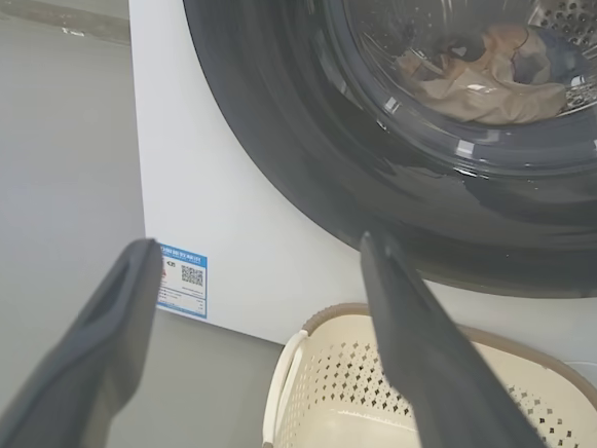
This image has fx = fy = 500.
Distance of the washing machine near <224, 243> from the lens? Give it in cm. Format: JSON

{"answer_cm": 53.2}

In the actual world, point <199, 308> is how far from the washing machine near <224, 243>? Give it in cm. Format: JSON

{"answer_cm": 12.2}

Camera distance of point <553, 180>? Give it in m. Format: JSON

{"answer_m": 0.393}

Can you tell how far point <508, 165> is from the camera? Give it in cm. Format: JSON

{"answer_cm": 42.0}

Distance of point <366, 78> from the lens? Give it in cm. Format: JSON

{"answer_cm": 40.7}

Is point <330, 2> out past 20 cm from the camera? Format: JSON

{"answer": true}

